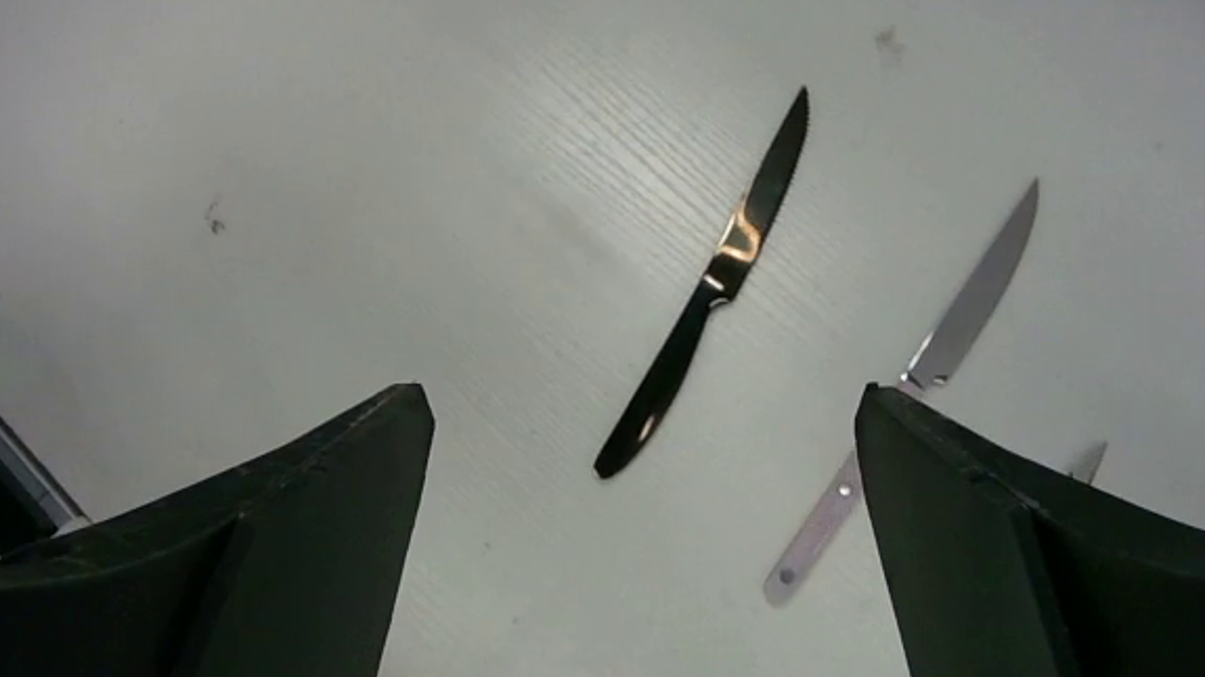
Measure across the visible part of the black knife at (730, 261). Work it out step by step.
Actual size ≈ 19.6 cm
Endpoints: (613, 474), (807, 122)
Size in pixels = √((807 - 613)² + (474 - 122)²) = 402 px
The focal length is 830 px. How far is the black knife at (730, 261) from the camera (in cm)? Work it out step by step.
Distance from the camera = focal length · actual size / size in pixels = 830 · 19.6 / 402 = 40.5 cm
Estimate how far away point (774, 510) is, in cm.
37.1
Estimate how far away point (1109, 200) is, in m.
0.396
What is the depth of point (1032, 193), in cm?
39.7
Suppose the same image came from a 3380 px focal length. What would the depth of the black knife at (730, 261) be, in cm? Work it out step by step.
Distance from the camera = focal length · actual size / size in pixels = 3380 · 19.6 / 402 = 164.8 cm
